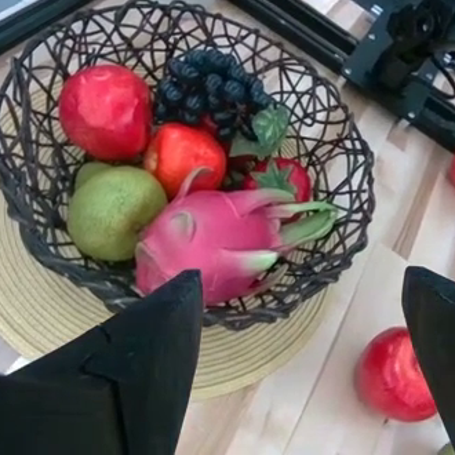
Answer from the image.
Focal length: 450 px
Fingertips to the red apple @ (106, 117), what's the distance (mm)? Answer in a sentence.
From the end effector fingertips to the red apple @ (106, 117) it is 301 mm.
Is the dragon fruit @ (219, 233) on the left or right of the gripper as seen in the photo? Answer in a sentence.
To grasp the dragon fruit @ (219, 233), the jaws have to slide left.
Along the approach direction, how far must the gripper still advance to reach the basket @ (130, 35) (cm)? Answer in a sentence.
For the fingertips to be even with the basket @ (130, 35), the arm must advance 36.4 cm.
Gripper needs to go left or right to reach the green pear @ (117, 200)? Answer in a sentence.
The side of the gripper that the green pear @ (117, 200) is on is the left.
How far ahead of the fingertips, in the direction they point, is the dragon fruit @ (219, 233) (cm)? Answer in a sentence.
In the pointing direction, the distance still to close between the jaws and the dragon fruit @ (219, 233) is 19.7 cm.
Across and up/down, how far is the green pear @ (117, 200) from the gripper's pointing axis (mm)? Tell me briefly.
You'd move 121 mm left and 53 mm down.
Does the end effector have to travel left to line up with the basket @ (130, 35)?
yep
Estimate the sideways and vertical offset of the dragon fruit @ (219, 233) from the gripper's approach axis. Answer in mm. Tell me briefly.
You'd move 41 mm left and 68 mm down.
